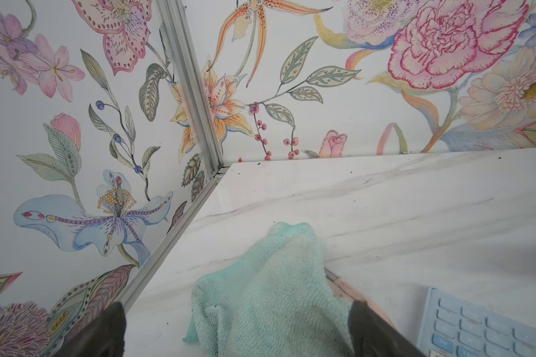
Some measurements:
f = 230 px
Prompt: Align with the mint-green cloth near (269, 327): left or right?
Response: Right

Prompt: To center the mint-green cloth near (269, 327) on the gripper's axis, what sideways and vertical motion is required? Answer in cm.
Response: 2 cm to the right, 6 cm down

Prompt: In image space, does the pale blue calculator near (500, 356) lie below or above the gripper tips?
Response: Below

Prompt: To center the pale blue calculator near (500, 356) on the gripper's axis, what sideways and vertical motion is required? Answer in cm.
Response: 17 cm to the right, 7 cm down

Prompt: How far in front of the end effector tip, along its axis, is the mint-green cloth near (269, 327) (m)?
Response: About 0.03 m

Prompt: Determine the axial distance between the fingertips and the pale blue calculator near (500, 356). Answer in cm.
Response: About 2 cm

